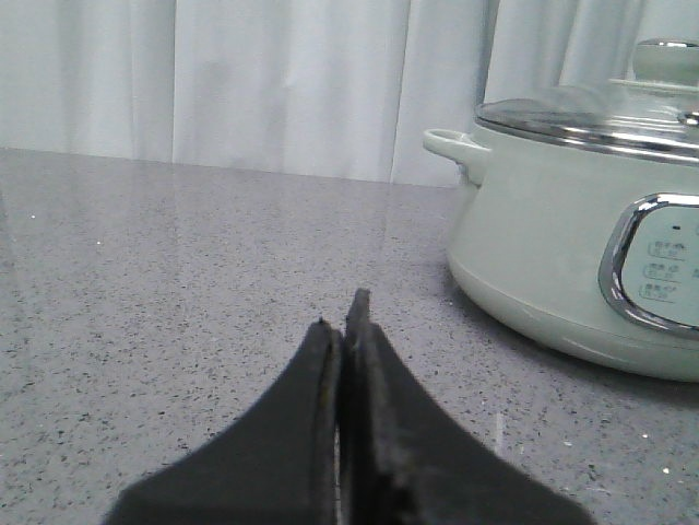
Find which of pixel (66, 474) and the knob at (666, 59) lies farther from the camera.
A: pixel (66, 474)
B: the knob at (666, 59)
=> B
Is the separation between pixel (37, 273) and the camera under 10 inches?
A: Yes
B: No
=> B
I want to know how far pixel (677, 369) is from the camera.
A: 8.1 inches
B: 11.6 inches
C: 3.9 inches
D: 5.7 inches
=> B
